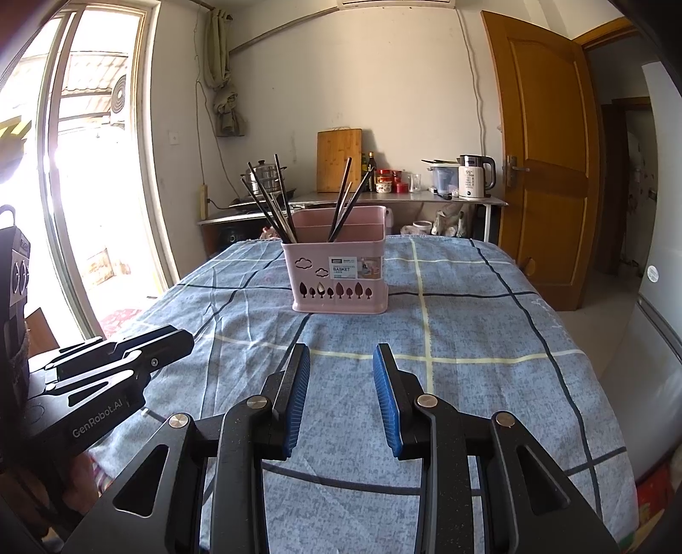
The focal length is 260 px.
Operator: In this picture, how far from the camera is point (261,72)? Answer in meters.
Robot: 1.419 m.
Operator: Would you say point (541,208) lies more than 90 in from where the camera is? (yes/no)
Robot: No.
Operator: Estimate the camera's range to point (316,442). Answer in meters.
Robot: 0.202 m.
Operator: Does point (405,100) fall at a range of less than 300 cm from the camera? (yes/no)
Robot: Yes.
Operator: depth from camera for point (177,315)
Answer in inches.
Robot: 16.4 in.
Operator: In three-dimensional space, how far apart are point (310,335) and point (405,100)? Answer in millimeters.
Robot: 1718 mm.
